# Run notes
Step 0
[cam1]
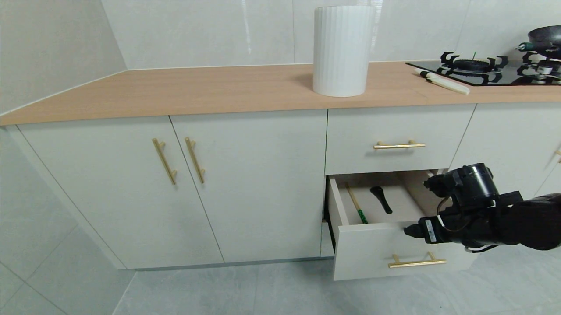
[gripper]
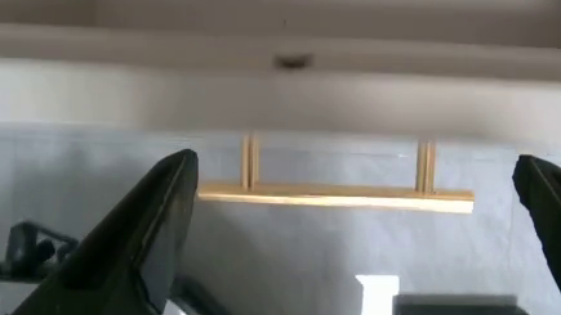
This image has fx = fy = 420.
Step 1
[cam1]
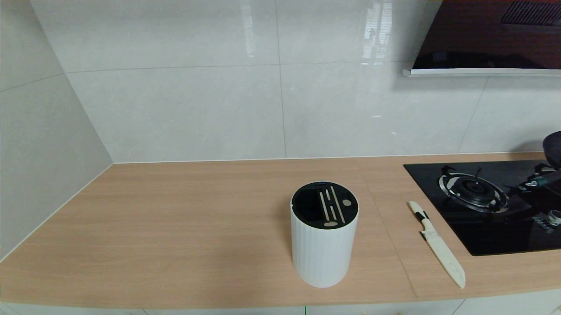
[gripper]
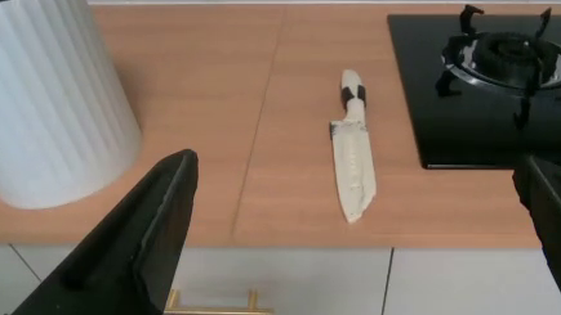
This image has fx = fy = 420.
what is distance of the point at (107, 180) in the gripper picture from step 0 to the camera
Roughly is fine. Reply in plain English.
Looks like 74 centimeters.
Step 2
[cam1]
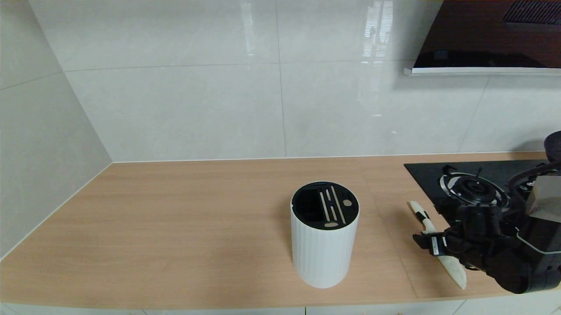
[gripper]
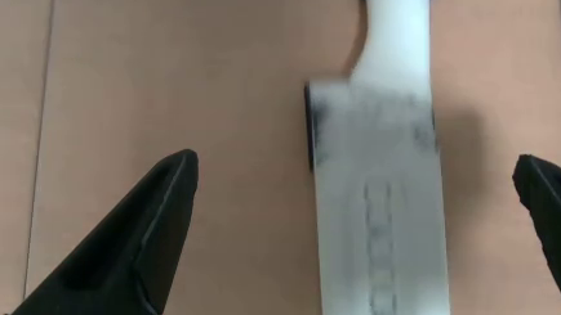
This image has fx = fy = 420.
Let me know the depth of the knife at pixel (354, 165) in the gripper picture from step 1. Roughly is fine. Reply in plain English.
Looks like 44 centimeters.
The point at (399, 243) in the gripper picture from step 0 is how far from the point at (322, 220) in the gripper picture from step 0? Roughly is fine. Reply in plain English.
Looks like 14 centimeters.
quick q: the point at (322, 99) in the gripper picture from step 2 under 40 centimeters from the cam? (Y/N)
Y
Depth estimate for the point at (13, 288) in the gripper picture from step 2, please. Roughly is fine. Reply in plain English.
The camera is 16 centimeters from the point at (13, 288) in the gripper picture from step 2.
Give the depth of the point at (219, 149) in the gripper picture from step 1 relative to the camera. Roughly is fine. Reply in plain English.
Depth: 50 centimeters.
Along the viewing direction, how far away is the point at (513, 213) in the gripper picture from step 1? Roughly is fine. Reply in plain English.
About 39 centimeters from the camera.
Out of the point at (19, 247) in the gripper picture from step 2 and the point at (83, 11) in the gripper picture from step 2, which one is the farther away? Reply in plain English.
The point at (83, 11) in the gripper picture from step 2 is the farther one.
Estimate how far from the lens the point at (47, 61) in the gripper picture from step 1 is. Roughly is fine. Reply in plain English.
That's 38 centimeters.
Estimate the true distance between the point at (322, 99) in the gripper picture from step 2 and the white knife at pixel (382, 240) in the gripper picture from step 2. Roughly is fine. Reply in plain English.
It comes to 6 centimeters.
